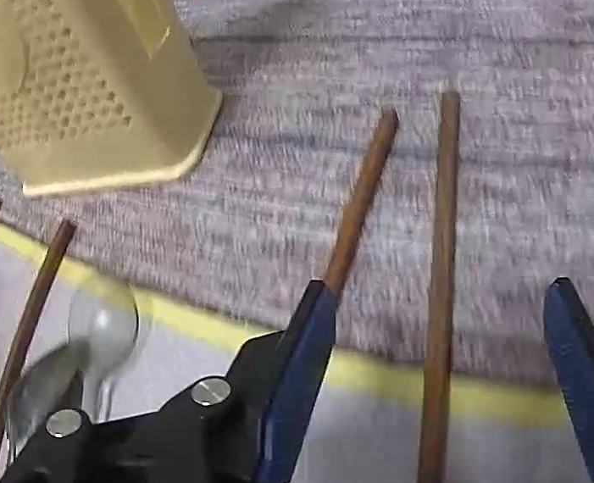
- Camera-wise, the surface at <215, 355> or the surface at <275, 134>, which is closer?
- The surface at <215, 355>.
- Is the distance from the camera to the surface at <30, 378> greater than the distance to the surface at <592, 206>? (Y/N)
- Y.
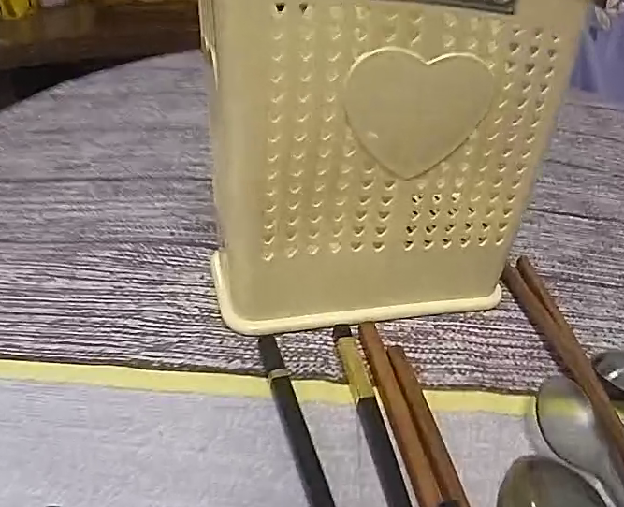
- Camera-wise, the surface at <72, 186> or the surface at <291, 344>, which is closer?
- The surface at <291, 344>.
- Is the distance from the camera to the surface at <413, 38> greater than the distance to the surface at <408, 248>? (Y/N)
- N.
